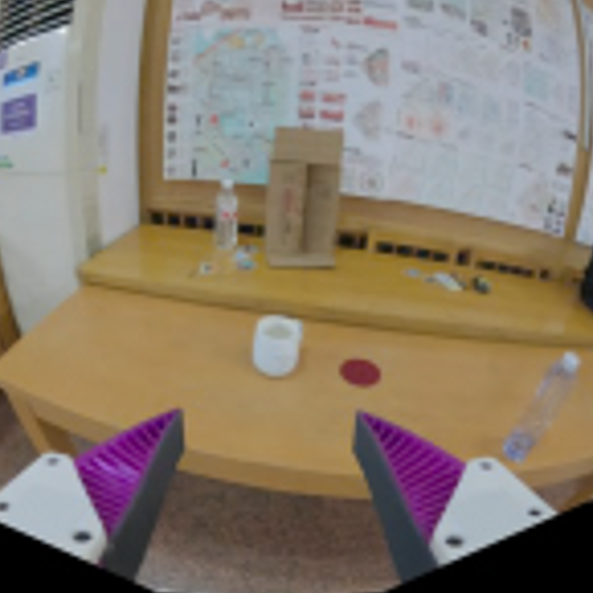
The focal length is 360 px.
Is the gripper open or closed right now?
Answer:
Open
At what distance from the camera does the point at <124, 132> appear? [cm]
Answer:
105.5cm
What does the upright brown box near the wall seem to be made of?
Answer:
It seems to be made of cardboard.
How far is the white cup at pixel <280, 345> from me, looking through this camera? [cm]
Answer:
67.0cm
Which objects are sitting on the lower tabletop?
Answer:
A white mug, a red disc and a bottle
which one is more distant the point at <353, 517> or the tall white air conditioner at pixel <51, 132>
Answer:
the point at <353, 517>
